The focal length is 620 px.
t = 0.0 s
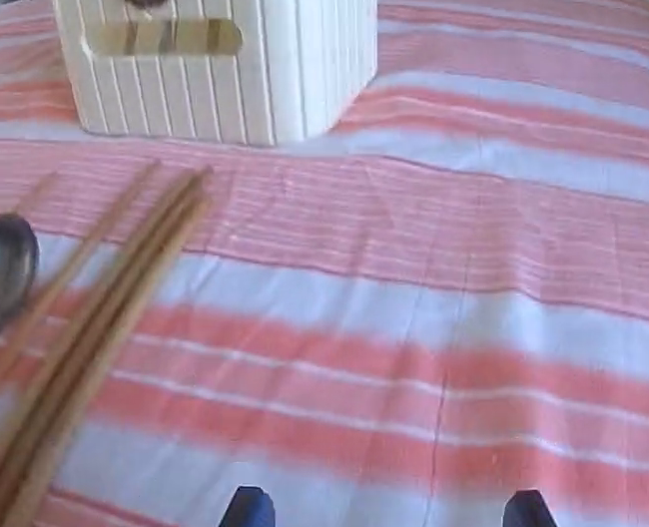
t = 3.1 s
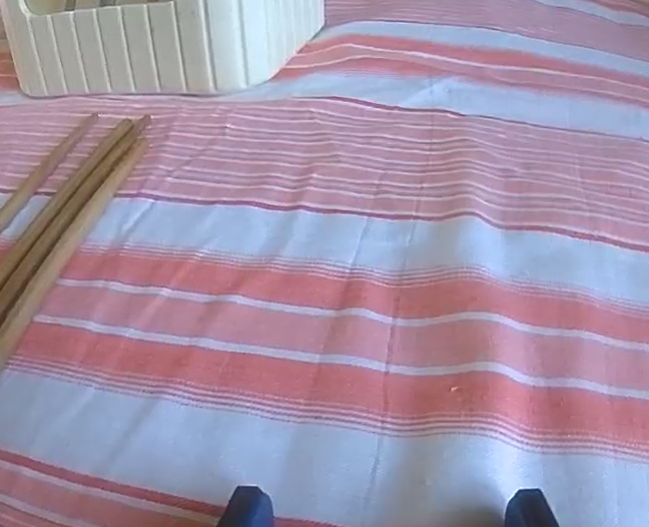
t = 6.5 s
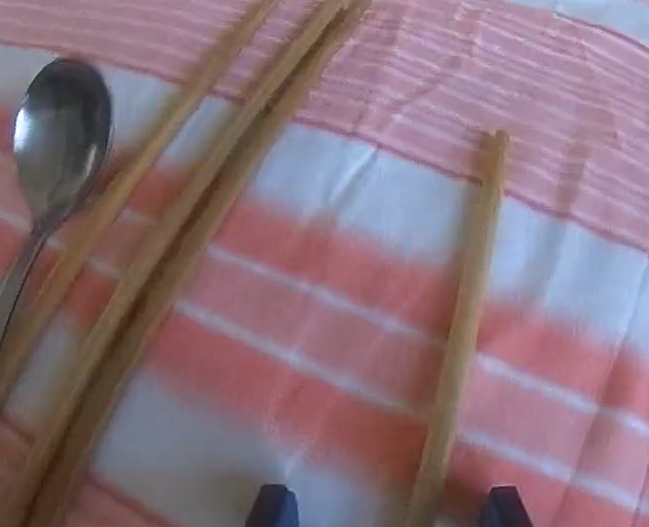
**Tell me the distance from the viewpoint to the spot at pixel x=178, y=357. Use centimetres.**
Around 14.0cm.

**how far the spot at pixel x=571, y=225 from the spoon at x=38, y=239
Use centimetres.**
Around 14.3cm.

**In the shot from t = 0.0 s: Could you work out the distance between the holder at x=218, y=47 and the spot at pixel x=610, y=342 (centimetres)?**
Around 21.5cm.

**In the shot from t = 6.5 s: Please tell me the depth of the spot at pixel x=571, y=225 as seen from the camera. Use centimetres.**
Around 14.9cm.

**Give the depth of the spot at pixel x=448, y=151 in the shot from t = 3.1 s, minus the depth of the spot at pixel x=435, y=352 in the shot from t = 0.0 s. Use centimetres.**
3.9cm.

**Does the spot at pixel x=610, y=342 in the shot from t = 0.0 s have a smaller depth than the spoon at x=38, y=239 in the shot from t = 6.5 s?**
No.

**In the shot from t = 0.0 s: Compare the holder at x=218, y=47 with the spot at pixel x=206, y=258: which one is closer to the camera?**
The spot at pixel x=206, y=258.

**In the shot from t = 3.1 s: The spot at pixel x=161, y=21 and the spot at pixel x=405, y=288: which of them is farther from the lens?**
The spot at pixel x=161, y=21.

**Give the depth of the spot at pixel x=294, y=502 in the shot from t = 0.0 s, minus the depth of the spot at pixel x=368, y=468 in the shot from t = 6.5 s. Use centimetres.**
3.0cm.

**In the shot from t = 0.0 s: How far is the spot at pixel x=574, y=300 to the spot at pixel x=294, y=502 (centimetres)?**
Around 12.1cm.

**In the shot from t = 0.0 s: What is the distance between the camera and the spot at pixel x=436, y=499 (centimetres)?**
Around 15.1cm.

